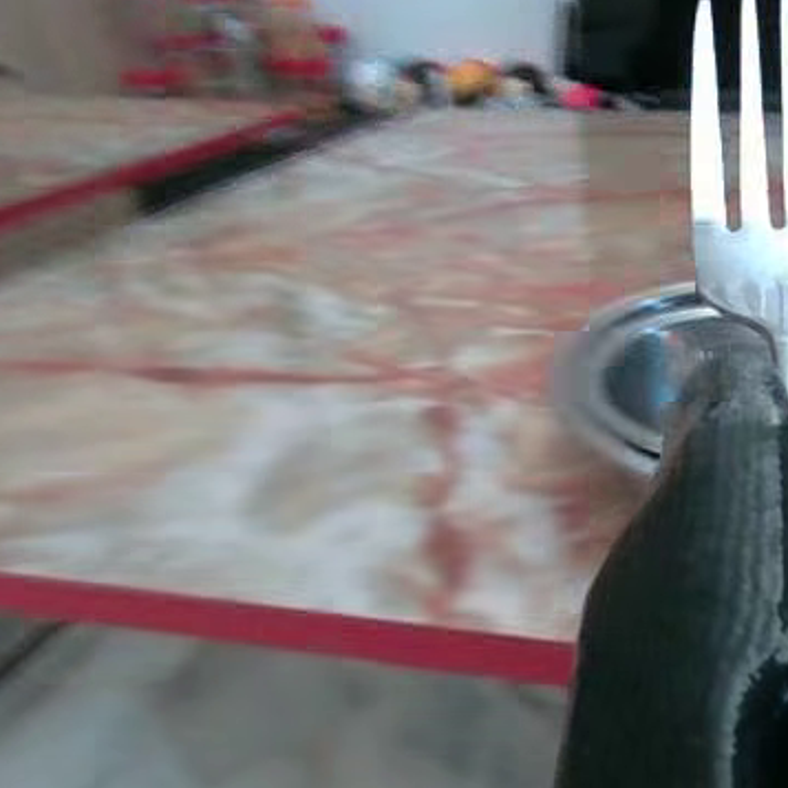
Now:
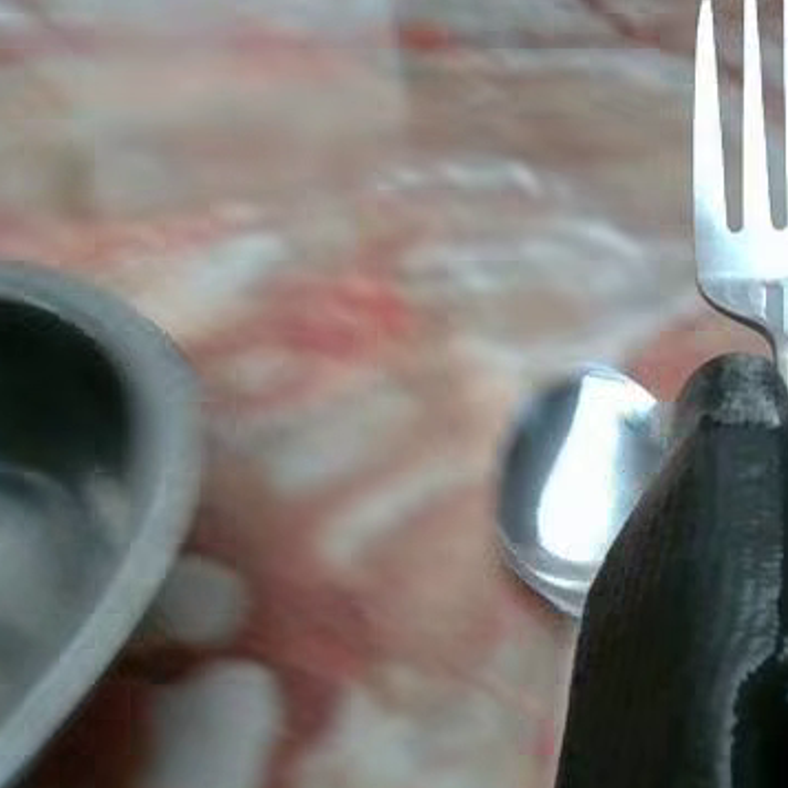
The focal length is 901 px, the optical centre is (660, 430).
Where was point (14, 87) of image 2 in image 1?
[583, 223]
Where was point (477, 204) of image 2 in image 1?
out of view
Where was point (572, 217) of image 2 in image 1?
out of view
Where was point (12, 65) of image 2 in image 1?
[564, 212]
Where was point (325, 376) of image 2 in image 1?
out of view
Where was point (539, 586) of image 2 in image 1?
out of view
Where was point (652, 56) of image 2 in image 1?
out of view
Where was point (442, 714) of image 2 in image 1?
out of view
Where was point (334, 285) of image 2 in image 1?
out of view
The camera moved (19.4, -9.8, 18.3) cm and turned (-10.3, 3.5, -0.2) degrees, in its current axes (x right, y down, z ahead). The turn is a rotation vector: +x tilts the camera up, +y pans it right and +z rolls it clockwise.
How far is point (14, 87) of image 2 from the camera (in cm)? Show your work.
In image 1: (583, 223)
Lens distortion: small
With the camera's turn undone = (583, 223) rotated by (10.3, -3.5, 0.2) degrees = (522, 40)
Shift in x = 522 - 14 = 508 px
Pixels from centre = 522 - 660 = -138 px
Depth = (focal length * move right - pixels from centre * move ahead) / shift = (901 * 19.4 - (-138) * 18.3) / 508 = (17479.4 - (-2525.4)) / 508 = 20004.8 / 508 = 39.4 cm
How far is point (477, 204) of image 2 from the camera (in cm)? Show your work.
In image 1: out of view, so can't triangulate
Depth ~ 31.4 cm
